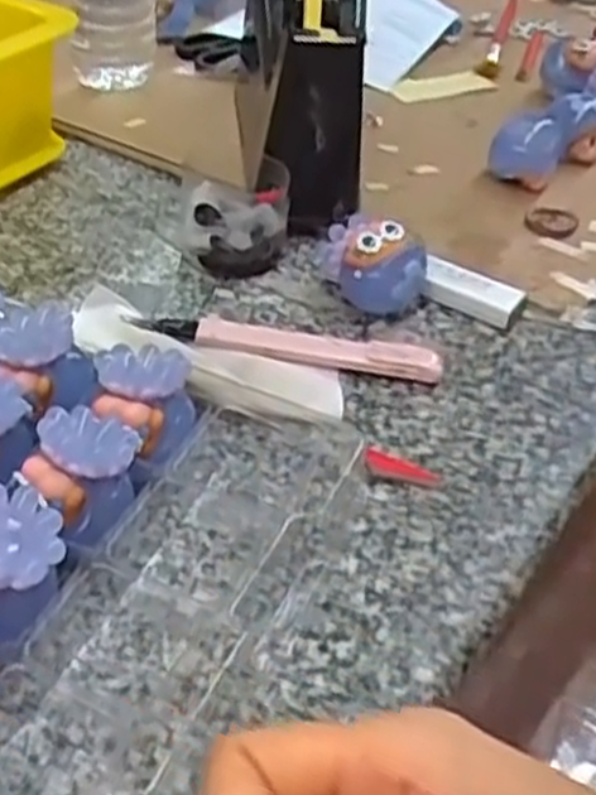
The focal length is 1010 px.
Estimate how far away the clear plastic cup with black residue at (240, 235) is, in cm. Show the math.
Opposite edges: (181, 229), (287, 229)
Real size ≈ 5.8 cm
Size in the image = 287 - 181 = 106 px
Depth = focal length · real size / size in the image = 1010 · 5.8 / 106 = 55.3 cm
